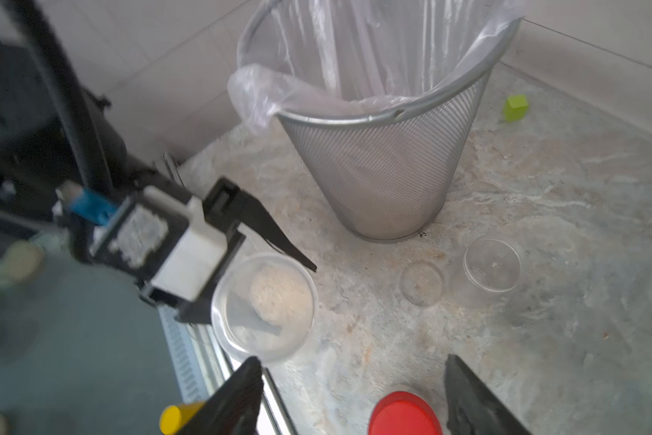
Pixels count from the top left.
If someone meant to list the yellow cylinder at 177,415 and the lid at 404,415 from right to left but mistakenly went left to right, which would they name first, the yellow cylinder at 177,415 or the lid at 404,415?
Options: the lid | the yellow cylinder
the yellow cylinder
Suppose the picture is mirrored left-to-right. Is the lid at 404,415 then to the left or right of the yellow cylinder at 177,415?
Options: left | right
left
